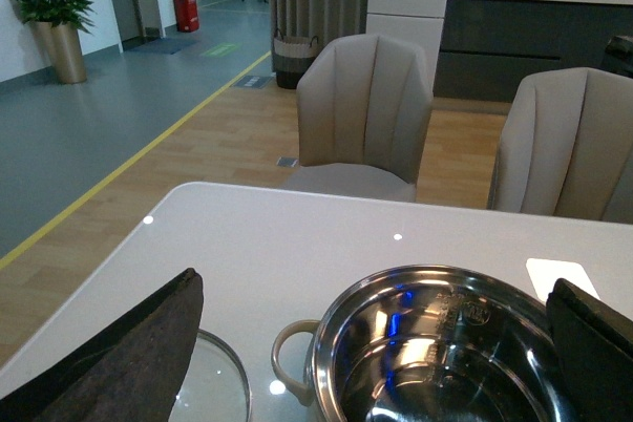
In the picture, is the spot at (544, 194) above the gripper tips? yes
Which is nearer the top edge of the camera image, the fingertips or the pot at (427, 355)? the fingertips
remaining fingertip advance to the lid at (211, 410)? around 18.8 cm
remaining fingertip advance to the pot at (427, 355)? around 21.8 cm
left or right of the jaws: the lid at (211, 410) left
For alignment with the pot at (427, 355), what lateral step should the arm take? right: 8.8 cm
